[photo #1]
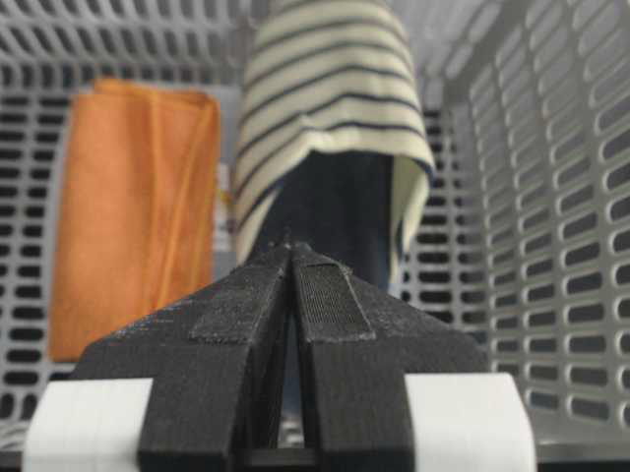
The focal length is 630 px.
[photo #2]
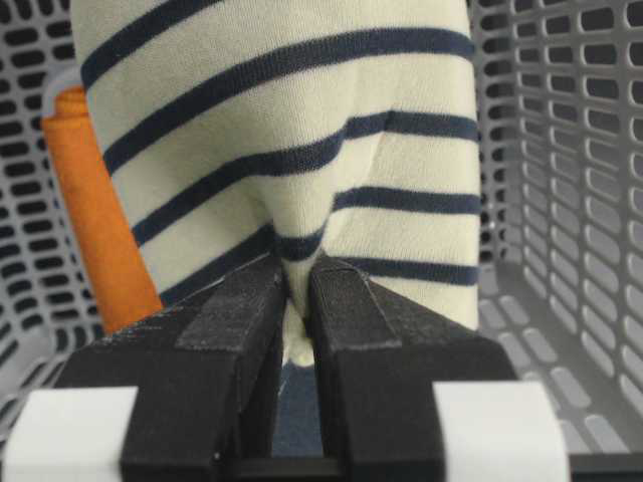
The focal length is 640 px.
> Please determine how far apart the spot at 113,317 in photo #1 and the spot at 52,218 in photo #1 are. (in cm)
9.8 centimetres
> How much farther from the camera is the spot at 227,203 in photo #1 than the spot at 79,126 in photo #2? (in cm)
6.4 centimetres
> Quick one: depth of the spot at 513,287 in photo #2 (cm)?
39.4 centimetres
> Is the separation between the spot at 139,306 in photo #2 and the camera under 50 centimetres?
Yes
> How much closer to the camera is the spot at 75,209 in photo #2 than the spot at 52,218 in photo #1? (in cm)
6.4 centimetres
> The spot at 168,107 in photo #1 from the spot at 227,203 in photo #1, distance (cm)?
6.6 centimetres
